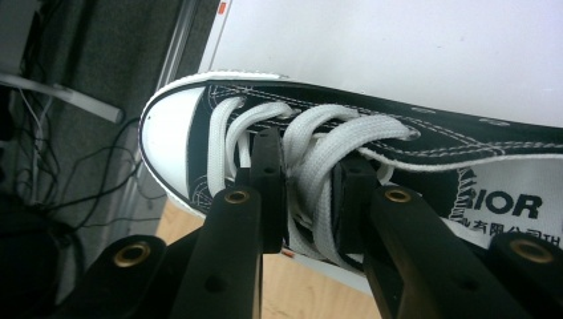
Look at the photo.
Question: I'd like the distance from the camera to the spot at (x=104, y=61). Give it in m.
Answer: about 1.42m

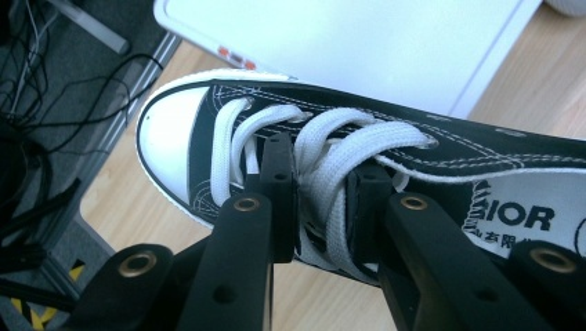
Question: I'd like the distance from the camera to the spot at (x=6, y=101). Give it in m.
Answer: about 1.48m

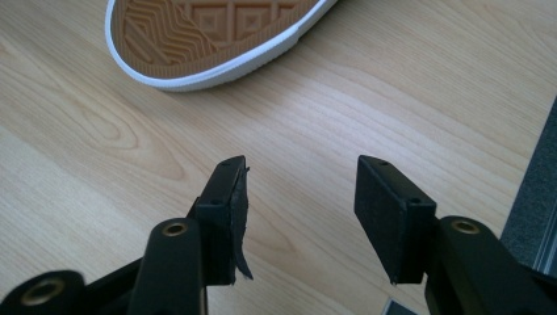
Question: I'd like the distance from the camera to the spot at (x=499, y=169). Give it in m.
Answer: about 0.18m

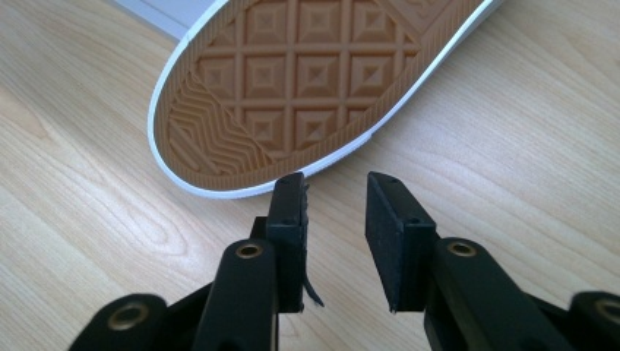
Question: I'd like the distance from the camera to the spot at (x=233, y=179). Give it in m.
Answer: about 0.15m

